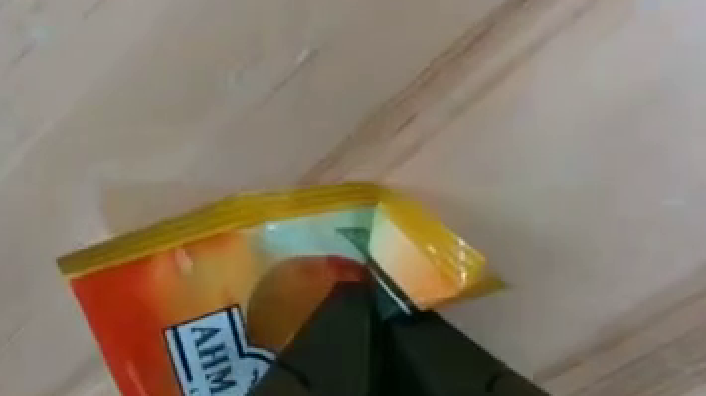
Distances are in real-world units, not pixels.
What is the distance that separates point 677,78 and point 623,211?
14mm

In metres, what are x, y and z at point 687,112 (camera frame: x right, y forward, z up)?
(0.031, 0.062, 0.008)

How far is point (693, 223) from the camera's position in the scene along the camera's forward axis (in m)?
0.07

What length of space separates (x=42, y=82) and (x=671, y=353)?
0.07 metres

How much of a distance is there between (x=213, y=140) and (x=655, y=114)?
44 millimetres

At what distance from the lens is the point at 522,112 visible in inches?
2.49

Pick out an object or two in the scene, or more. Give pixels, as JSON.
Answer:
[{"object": "yellow-red tea bag", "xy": [251, 293]}]

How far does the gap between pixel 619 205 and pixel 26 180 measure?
0.06m

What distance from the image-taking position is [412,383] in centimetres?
7.8

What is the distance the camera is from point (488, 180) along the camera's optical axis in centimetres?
6.7

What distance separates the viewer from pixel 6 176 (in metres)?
0.07

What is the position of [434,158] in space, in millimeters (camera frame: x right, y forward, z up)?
(8, 67, 4)

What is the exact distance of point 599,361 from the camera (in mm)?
76

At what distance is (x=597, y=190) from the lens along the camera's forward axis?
0.07 metres

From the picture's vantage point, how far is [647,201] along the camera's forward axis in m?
0.07
